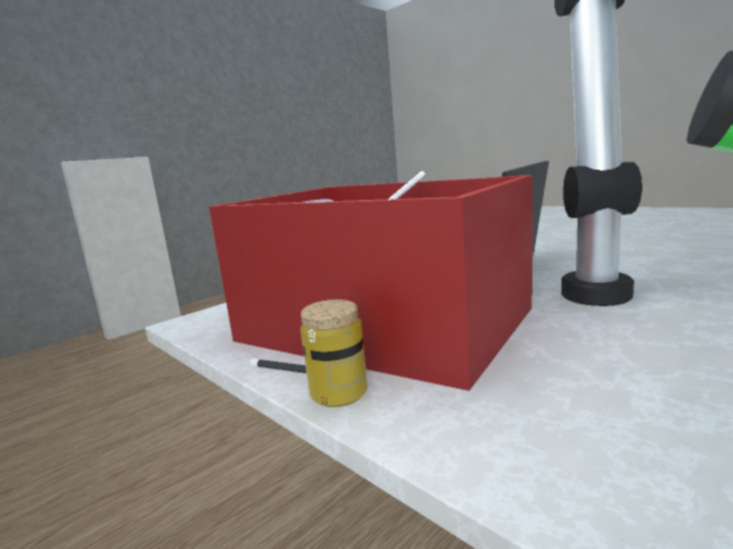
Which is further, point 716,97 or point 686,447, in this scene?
point 686,447

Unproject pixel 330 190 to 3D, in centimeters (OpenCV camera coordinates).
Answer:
(-7.3, -16.9, 90.0)

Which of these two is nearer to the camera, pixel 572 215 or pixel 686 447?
pixel 686 447

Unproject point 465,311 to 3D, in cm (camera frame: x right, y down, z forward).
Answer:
(10.8, 4.1, 48.9)

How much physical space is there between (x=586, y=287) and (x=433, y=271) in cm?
37.1

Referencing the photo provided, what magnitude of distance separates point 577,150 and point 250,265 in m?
0.56

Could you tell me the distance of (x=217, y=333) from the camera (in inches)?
30.45

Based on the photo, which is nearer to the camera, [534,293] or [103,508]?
[534,293]

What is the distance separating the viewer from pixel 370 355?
57.8 cm

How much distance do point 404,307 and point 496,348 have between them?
6.01 inches

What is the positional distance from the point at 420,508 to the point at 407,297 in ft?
0.74

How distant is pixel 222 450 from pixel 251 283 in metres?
1.23

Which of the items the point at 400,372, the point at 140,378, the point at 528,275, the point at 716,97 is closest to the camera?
the point at 716,97

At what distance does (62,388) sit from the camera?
2285 mm

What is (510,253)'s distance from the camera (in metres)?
0.62

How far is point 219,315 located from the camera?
87.2cm

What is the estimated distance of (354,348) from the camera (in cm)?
49.3

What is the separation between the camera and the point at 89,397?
215.8 cm

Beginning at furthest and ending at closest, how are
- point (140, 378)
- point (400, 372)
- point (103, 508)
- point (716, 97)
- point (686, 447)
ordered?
1. point (140, 378)
2. point (103, 508)
3. point (400, 372)
4. point (686, 447)
5. point (716, 97)

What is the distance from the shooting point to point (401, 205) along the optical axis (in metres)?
0.50

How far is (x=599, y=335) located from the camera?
62.4 cm

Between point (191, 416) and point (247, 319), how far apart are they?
1431mm

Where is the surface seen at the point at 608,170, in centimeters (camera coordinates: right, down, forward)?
(37.9, -16.2, 69.9)
